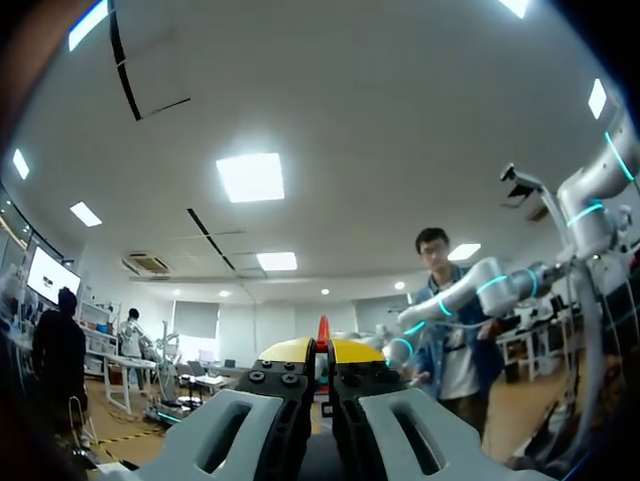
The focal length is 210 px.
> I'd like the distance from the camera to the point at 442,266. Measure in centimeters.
Close to 101.8 centimeters.
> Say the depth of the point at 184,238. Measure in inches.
Maybe 103.7 inches.
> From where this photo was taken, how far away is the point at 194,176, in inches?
The camera is 69.7 inches from the point at 194,176.
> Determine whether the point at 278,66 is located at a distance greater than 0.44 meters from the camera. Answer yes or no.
Yes
